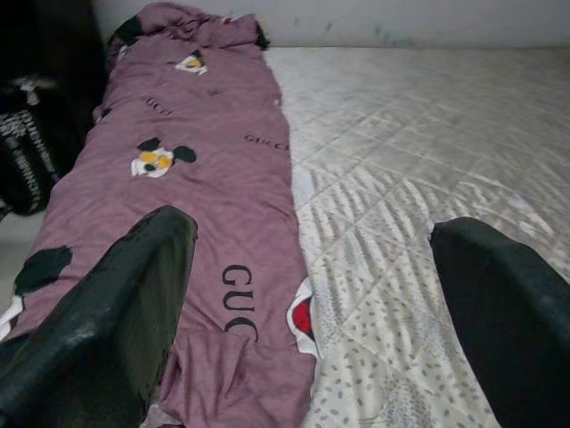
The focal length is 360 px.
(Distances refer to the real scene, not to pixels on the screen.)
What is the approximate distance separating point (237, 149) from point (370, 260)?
0.375m

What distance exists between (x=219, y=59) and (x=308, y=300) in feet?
2.915

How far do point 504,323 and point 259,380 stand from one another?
0.391 metres

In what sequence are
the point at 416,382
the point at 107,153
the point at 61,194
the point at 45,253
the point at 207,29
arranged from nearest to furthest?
the point at 416,382 → the point at 45,253 → the point at 61,194 → the point at 107,153 → the point at 207,29

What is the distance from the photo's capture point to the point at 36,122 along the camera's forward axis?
3.614 feet

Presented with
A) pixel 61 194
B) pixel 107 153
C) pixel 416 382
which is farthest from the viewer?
pixel 107 153

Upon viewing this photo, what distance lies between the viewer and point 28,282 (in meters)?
0.528

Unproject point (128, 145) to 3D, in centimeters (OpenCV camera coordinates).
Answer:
(-34.1, -14.0, 79.3)

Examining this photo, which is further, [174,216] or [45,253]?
[45,253]

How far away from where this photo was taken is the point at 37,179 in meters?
1.165

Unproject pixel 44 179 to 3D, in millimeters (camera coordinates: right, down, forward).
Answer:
(-779, -98, 1173)

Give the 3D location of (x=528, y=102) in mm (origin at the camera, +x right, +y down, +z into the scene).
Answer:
(731, -320, 1086)

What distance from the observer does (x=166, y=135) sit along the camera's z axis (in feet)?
2.681

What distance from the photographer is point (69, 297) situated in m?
0.061

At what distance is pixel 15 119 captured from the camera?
42.45 inches

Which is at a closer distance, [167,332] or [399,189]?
[167,332]

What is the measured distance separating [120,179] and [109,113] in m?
0.285

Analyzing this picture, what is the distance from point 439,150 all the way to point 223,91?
0.575 m

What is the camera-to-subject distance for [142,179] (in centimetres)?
70.4

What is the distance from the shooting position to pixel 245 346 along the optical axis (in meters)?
0.426

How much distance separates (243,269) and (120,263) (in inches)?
19.15

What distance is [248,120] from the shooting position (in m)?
0.875

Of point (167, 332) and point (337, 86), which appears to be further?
point (337, 86)
